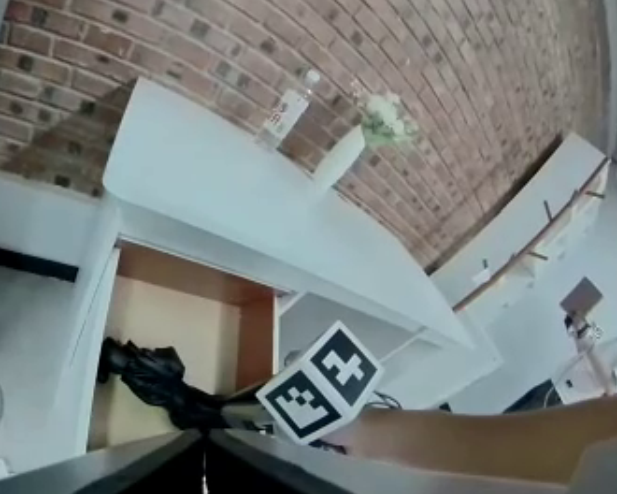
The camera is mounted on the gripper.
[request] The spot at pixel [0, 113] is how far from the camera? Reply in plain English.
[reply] The spot at pixel [0, 113] is at a depth of 40.7cm.
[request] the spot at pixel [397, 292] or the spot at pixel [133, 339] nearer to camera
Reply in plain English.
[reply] Between the spot at pixel [397, 292] and the spot at pixel [133, 339], the lens is nearest to the spot at pixel [133, 339].
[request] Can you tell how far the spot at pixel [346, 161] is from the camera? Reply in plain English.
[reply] The z-distance from the camera to the spot at pixel [346, 161] is 84.0cm.
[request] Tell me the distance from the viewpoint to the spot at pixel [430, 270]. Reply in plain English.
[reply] The picture puts the spot at pixel [430, 270] at a depth of 184.5cm.
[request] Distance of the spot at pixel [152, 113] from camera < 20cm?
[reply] Nope.
